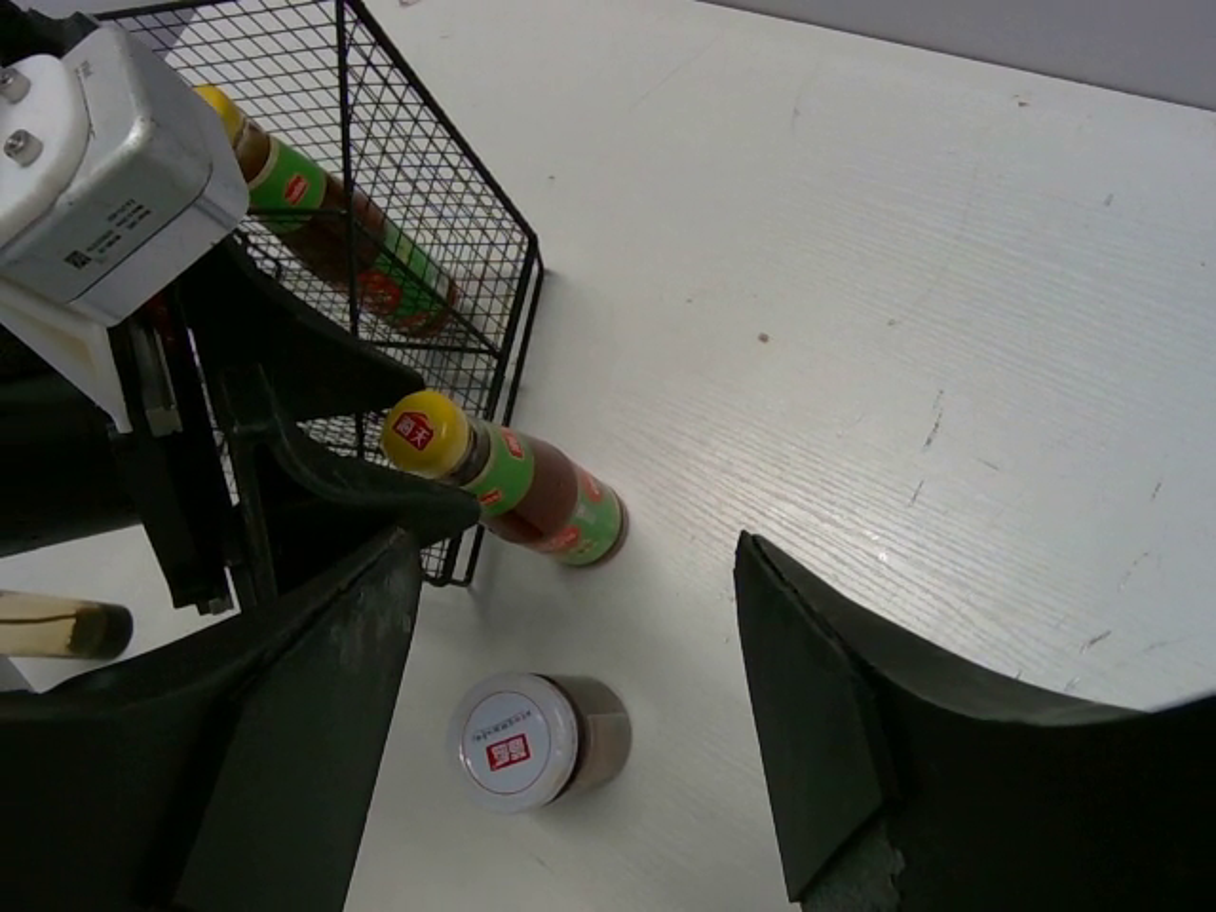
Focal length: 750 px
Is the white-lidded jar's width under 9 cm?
Yes.
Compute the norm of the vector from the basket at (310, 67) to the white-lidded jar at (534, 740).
63.6 cm.
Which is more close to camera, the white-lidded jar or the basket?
The white-lidded jar.
